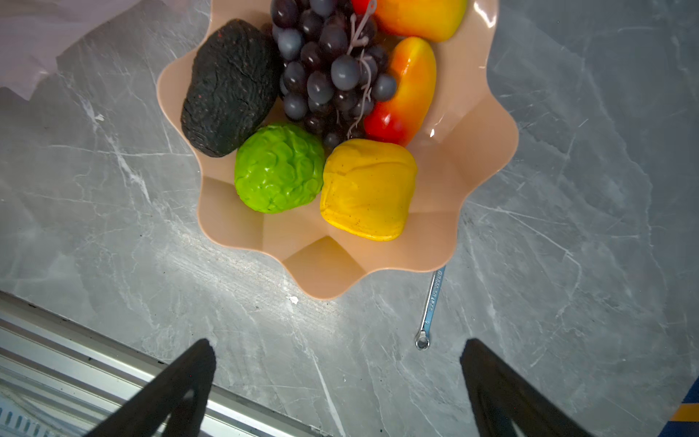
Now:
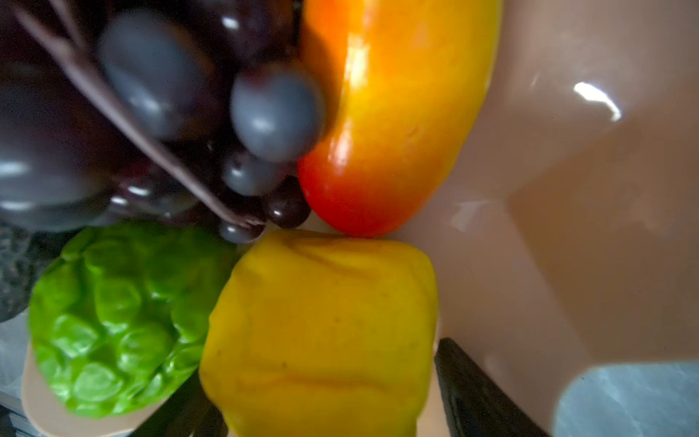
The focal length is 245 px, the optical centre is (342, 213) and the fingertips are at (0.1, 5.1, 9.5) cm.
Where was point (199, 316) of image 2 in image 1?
[321, 166]
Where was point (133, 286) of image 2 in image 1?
[306, 142]
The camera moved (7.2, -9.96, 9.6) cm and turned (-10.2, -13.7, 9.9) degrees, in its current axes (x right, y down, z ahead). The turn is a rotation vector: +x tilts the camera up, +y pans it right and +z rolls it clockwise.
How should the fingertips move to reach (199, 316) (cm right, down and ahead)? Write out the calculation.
Same point in image 1: (321, 166)
Lens distortion: small
Corrected for the turn = (321, 166) rotated by (10.2, 13.7, -9.9) degrees = (368, 118)
Shift in y = 118 - 316 = -198 px
Pixels from centre = 118 - 213 = -95 px
Depth = (focal length · move down - pixels from centre · move ahead) / shift = (245 · (-9.96) - (-95) · 9.6) / (-198) = (-2440.2 - (-912)) / (-198) = -1528.2 / (-198) = 7.7 cm
Right of the camera ≈ -4.5 cm
Down from the camera ≈ 3.0 cm
From the fingertips = (right, down, depth) - fingertips = (-4.5, 3.0, 7.7) - (0.1, 5.1, 9.5) = (-4.6, -2.1, -1.8) cm
Between the fingers? no
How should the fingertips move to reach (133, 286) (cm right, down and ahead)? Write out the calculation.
Same point in image 1: (306, 142)
Lens distortion: small
Corrected for the turn = (306, 142) rotated by (10.2, 13.7, -9.9) degrees = (348, 96)
Shift in x = 348 - 133 = 215 px
Pixels from centre = 348 - 342 = 6 px
Depth = (focal length · move right - pixels from centre · move ahead) / shift = (245 · 7.2 - 6 · 9.6) / 215 = (1764 - 57.6) / 215 = 1706.4 / 215 = 7.9 cm
Right of the camera ≈ -6.8 cm
Down from the camera ≈ 2.2 cm
From the fingertips = (right, down, depth) - fingertips = (-6.8, 2.2, 7.9) - (0.1, 5.1, 9.5) = (-6.9, -2.9, -1.6) cm
Between the fingers? no
